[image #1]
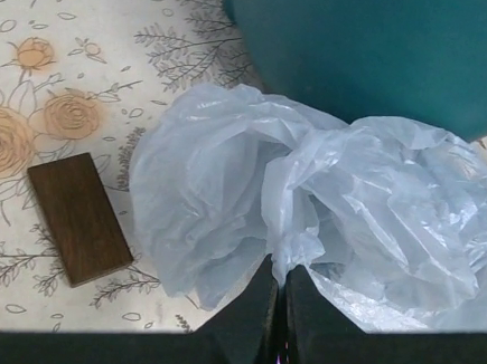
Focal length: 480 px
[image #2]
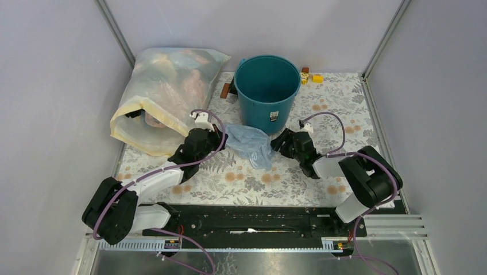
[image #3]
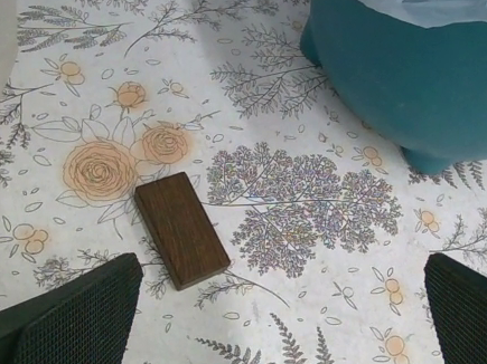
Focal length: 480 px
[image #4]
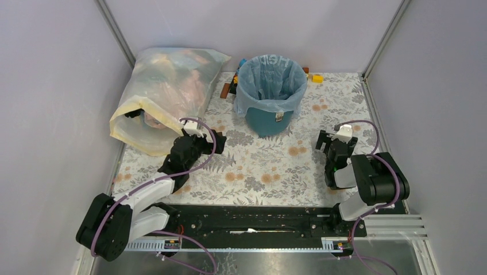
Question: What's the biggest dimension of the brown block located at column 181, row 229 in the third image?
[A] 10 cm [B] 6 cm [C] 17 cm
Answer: [B]

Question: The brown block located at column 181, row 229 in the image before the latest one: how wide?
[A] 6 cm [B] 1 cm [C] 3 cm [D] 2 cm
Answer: [C]

